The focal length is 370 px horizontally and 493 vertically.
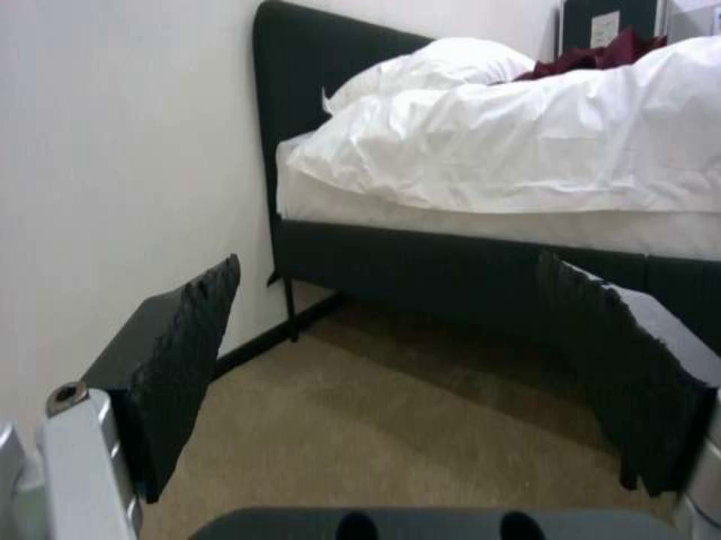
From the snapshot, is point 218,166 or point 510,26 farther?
point 510,26

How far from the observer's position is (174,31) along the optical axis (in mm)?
955

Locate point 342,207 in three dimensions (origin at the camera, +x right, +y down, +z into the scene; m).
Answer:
(-0.053, -0.128, 0.983)

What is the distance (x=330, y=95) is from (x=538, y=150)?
0.82 m

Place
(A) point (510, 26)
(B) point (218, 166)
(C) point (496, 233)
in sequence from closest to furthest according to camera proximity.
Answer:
(C) point (496, 233), (B) point (218, 166), (A) point (510, 26)

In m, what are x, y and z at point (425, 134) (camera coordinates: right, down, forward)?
(0.142, -0.227, 0.813)

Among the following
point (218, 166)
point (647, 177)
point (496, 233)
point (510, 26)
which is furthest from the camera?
point (510, 26)

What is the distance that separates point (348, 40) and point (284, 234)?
60.1cm

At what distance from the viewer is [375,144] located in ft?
2.93

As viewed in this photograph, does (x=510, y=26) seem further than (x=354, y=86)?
Yes

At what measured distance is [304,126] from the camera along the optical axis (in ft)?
4.05

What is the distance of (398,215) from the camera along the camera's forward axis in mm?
865

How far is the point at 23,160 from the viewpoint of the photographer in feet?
2.50

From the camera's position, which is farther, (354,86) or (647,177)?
(354,86)

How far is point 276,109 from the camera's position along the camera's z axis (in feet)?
3.84

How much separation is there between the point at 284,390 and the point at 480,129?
0.73 metres

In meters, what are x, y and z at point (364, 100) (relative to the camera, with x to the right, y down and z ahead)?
(0.008, -0.360, 1.030)

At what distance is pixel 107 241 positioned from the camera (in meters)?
0.89

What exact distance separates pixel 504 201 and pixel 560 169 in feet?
0.34

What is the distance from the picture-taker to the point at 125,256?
0.92 m

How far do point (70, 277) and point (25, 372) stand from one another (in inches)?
6.71

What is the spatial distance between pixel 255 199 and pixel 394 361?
59.5 cm

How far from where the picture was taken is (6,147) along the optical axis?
2.433ft
